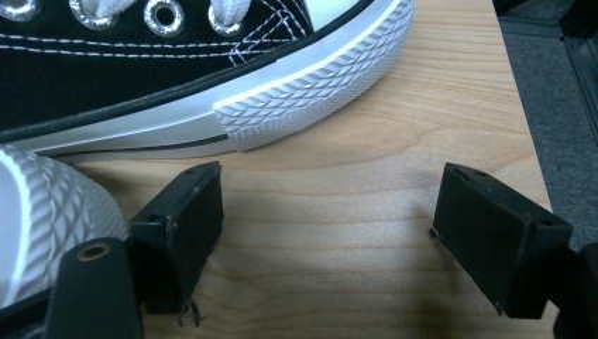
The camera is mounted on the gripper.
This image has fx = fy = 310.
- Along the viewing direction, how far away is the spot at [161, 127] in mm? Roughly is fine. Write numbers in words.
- Ninety-five millimetres
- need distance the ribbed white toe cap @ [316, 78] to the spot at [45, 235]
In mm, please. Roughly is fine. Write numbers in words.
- Seventy-eight millimetres
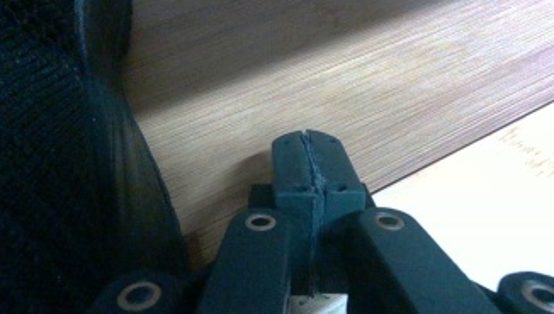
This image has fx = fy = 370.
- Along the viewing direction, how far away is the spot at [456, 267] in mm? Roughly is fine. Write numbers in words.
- Fifty-nine millimetres
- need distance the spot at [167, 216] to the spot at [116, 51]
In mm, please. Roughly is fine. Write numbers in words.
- Sixty-eight millimetres
